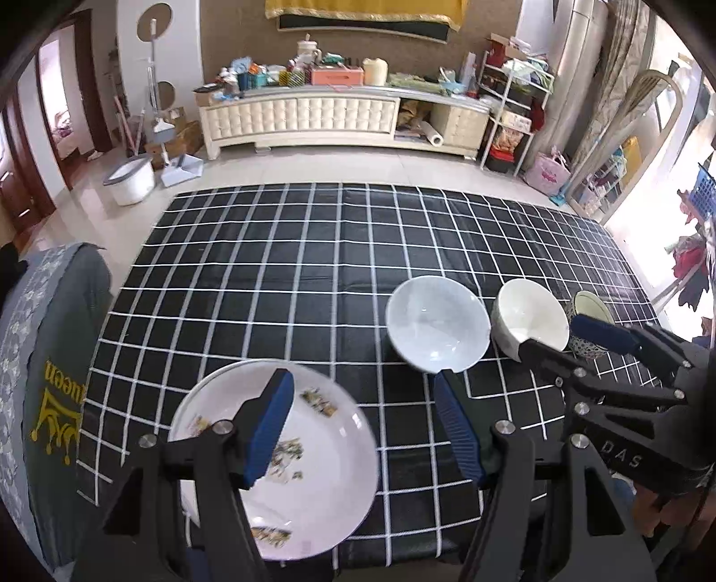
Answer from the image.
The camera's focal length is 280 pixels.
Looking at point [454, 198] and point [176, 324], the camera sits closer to point [176, 324].
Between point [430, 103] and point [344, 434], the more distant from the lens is point [430, 103].
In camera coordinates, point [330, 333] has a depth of 31.3 centimeters.
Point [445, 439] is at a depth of 25.1 centimeters.
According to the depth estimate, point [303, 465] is 20.7 centimeters from the camera.
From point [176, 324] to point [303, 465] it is 23.8 centimeters.
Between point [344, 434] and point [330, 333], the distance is 12.3 centimeters.
